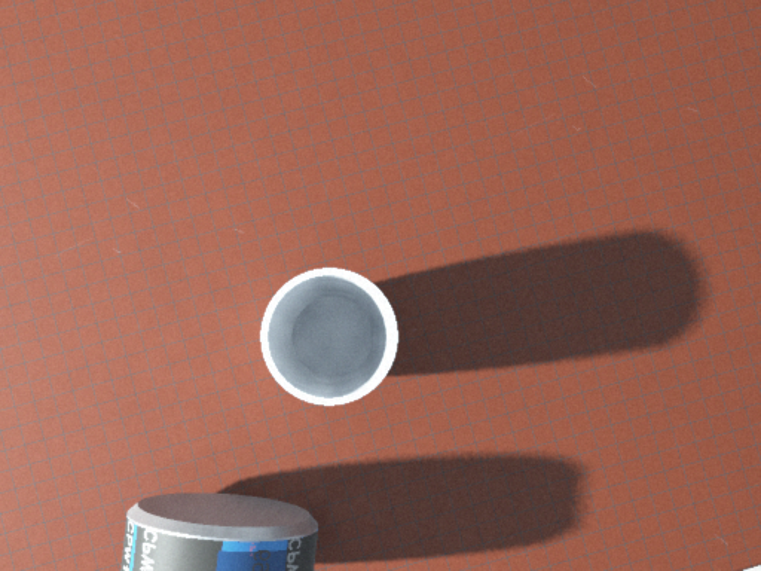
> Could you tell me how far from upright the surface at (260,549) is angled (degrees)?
Roughly 61°.
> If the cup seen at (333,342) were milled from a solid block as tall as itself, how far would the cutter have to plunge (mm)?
Roughly 73 mm.
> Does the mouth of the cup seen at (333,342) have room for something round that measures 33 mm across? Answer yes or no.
Yes.
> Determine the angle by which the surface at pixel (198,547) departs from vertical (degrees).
Roughly 83°.
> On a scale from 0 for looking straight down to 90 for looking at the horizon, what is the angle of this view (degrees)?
Roughly 4°.
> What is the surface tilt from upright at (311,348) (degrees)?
Roughly 90°.
